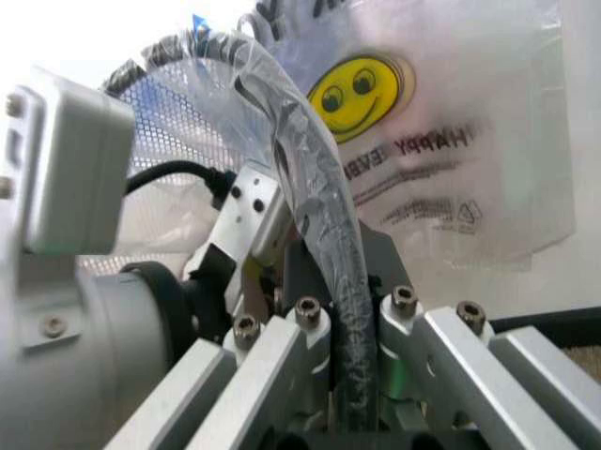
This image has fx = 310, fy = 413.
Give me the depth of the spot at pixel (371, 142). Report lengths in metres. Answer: Estimated at 0.334 m.
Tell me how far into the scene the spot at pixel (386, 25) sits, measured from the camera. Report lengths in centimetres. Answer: Depth: 28.0 cm.
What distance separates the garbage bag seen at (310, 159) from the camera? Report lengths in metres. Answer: About 0.100 m from the camera.
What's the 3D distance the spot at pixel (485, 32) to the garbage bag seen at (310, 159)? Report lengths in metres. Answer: About 0.230 m apart.
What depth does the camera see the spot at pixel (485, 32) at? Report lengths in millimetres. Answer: Maybe 243 mm.
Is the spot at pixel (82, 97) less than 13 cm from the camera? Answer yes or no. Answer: yes
